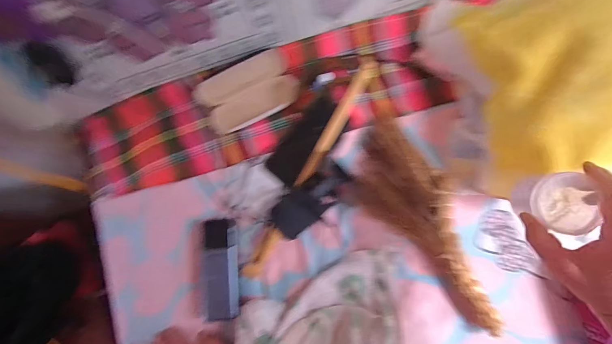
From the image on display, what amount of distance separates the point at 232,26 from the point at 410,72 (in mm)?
311

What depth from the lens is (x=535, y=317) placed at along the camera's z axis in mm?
446

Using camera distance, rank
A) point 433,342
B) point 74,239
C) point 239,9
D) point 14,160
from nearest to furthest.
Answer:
point 239,9, point 433,342, point 14,160, point 74,239

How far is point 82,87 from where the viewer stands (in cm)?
44.8

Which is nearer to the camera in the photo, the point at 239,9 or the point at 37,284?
the point at 239,9

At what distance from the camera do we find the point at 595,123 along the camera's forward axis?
364 millimetres

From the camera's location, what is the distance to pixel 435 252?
17.78 inches

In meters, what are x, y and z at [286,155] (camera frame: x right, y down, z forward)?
(-0.034, -0.030, 0.525)

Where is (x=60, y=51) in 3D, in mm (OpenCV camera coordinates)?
(-326, -159, 386)

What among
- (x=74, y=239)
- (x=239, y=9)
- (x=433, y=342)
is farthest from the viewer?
(x=74, y=239)

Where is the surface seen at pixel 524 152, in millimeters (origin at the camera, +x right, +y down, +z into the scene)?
(310, -27, 408)

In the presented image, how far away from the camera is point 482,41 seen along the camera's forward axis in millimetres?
419

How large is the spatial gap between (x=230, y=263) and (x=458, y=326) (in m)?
0.373

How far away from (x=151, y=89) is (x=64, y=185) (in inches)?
22.73

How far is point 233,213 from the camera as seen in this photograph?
0.500 meters

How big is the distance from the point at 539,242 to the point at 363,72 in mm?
362

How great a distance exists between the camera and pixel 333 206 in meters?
0.493

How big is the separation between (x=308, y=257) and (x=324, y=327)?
0.108 metres

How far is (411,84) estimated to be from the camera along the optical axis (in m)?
0.514

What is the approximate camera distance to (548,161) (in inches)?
15.30

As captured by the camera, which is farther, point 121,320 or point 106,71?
point 121,320

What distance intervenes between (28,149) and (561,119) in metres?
1.121

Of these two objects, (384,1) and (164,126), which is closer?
(384,1)
